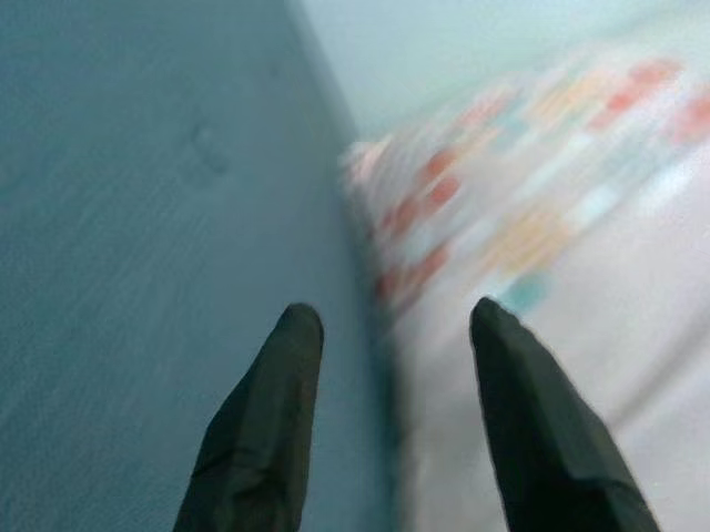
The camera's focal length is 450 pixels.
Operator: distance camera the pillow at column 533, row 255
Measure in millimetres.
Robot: 275 mm
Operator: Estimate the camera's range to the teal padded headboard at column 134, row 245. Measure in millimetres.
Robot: 143 mm
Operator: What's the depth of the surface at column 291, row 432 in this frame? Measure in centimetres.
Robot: 6.9 cm
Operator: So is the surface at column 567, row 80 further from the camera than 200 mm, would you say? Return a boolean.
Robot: true
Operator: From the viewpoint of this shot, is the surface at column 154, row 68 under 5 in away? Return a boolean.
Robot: false
